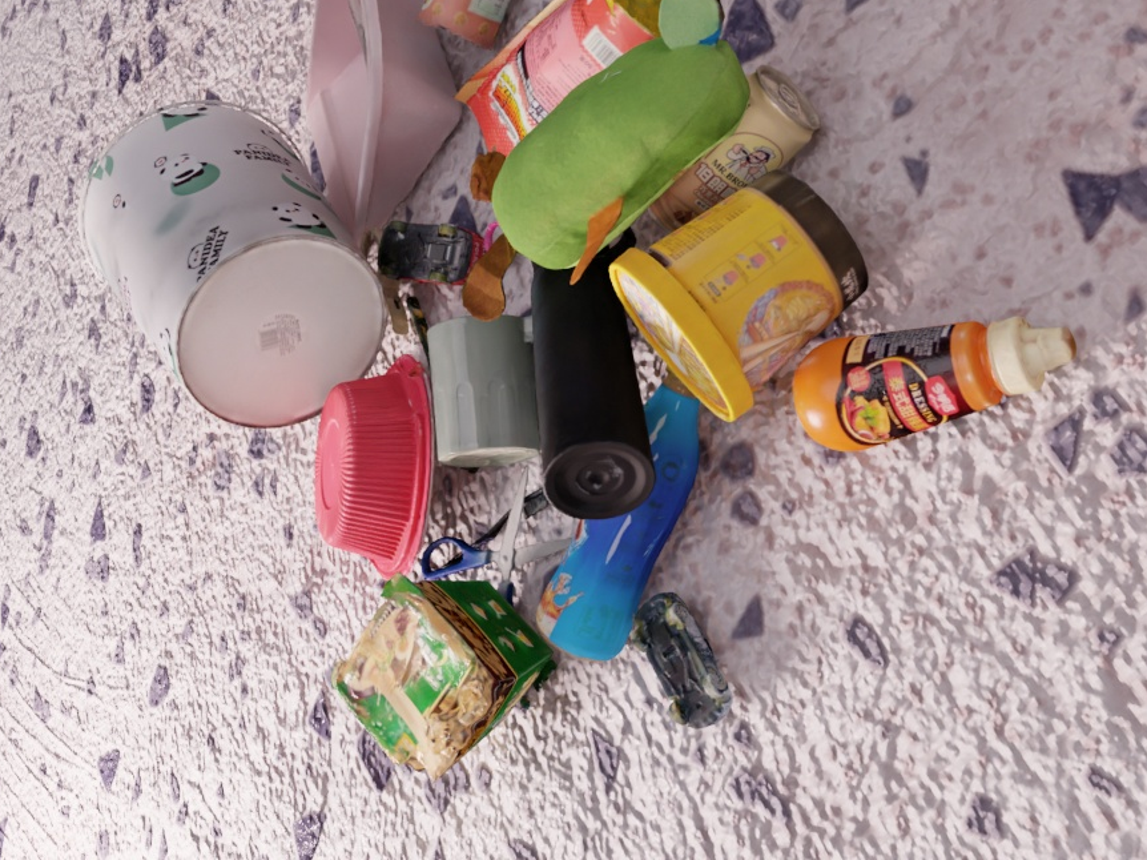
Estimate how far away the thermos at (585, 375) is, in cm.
81.0
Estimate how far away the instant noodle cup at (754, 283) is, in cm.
72.8
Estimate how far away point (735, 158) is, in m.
0.77
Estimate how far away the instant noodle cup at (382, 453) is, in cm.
100.9
